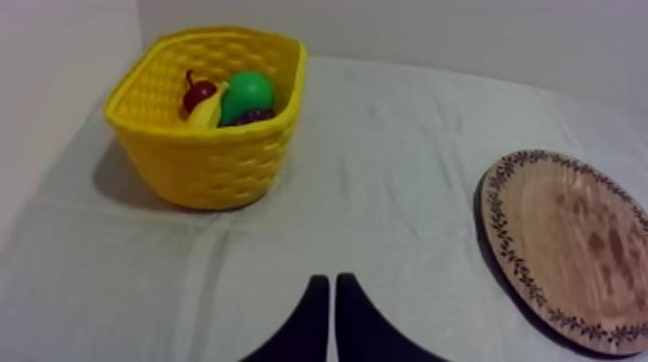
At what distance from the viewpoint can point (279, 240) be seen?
0.336m

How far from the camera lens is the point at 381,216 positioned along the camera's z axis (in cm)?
36.7

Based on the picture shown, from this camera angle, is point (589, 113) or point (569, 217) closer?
point (569, 217)

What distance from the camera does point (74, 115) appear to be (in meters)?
0.436

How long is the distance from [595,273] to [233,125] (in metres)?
0.421

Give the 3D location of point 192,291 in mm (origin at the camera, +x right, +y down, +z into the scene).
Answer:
(-109, 89, 288)

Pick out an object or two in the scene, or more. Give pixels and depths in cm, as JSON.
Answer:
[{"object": "banana", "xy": [207, 109], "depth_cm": 39.2}, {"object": "yellow basket", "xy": [207, 166], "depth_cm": 29.5}]

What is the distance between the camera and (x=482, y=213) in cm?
35.8

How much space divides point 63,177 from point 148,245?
0.182m

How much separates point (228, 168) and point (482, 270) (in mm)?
247

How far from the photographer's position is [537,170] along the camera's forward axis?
422mm

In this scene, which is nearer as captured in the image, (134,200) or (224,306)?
(224,306)

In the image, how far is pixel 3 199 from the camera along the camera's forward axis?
306 mm

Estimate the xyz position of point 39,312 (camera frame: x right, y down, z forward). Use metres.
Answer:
(-0.259, 0.117, 0.251)

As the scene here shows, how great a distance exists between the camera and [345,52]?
24.72 inches

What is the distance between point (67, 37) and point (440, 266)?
21.24 inches

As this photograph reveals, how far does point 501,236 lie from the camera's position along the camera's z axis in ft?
1.103
